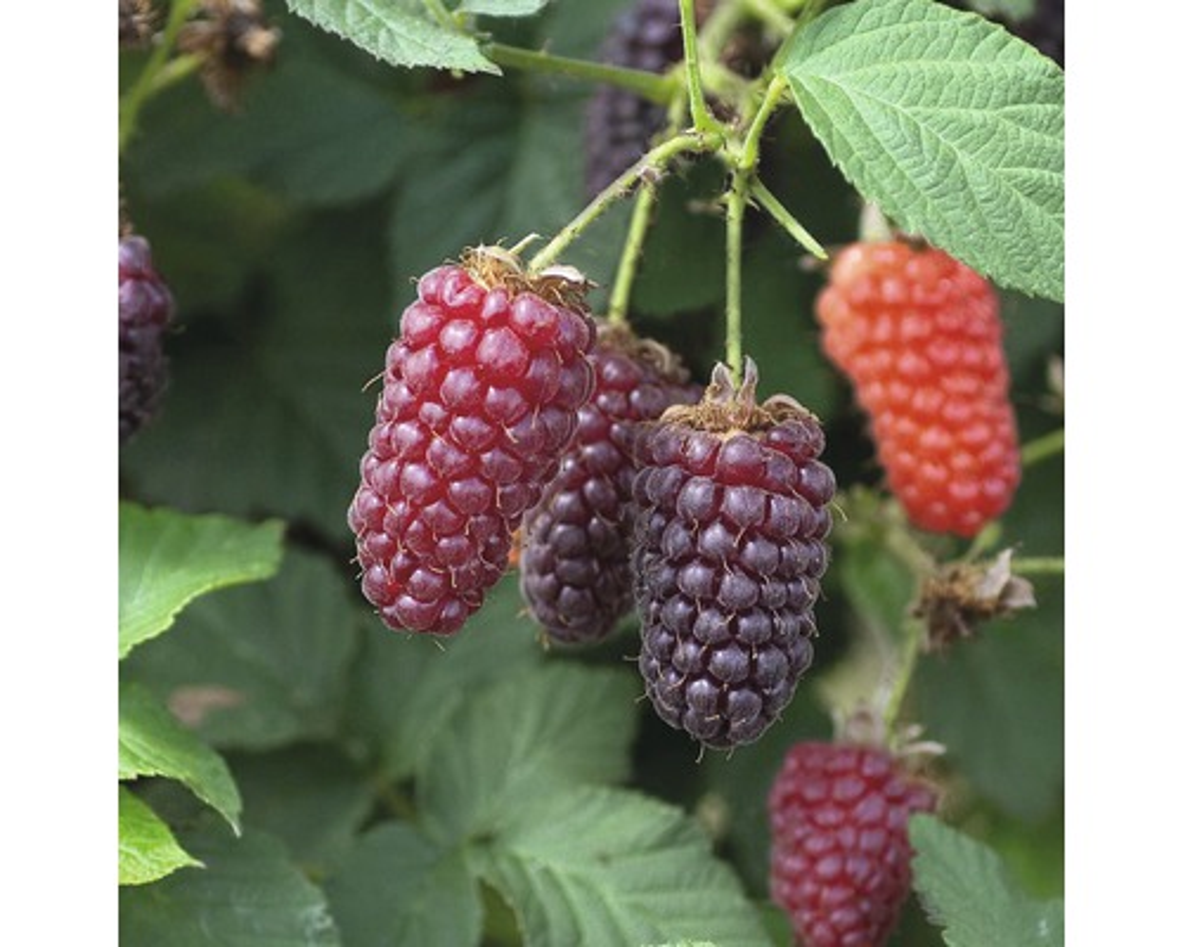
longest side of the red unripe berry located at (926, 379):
38 millimetres.
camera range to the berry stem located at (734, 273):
356 millimetres.
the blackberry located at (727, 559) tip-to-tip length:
40 millimetres.
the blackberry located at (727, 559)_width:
20 millimetres.
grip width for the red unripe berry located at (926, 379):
19 millimetres.
